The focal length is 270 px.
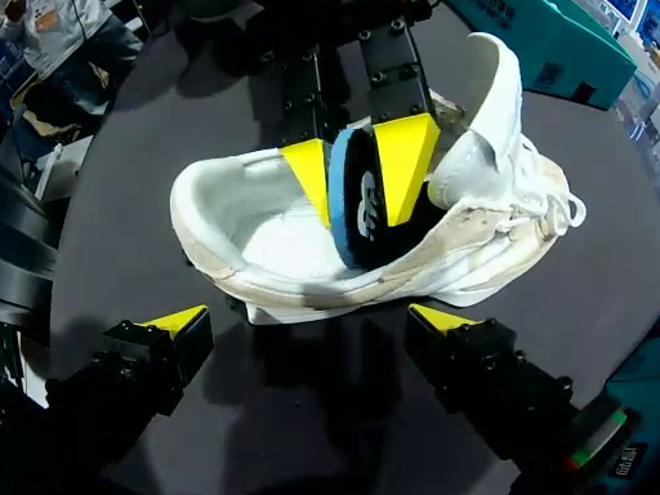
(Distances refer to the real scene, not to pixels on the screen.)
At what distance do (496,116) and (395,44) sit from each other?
5.5 cm

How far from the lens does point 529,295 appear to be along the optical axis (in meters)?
0.191

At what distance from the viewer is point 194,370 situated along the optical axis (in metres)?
0.089

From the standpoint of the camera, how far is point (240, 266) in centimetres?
10.6

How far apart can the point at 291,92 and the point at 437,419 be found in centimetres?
23.5

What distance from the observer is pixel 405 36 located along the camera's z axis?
3.36 inches

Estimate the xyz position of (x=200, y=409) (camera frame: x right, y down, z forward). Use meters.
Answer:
(-0.095, 0.129, 0.167)

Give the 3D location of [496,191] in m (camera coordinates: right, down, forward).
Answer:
(0.067, -0.020, 0.093)

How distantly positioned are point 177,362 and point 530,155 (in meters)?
0.199

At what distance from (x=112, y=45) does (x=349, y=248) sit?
3.532 ft

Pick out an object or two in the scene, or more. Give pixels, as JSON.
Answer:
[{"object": "shoe", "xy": [279, 240]}]

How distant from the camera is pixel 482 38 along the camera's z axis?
0.067 metres

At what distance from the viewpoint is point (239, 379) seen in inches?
6.95

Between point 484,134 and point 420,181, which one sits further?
point 420,181

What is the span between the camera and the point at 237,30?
1.007 ft

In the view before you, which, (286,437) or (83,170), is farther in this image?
(83,170)

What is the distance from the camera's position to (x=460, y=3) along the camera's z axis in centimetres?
31.3

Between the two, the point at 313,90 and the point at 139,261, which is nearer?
the point at 313,90
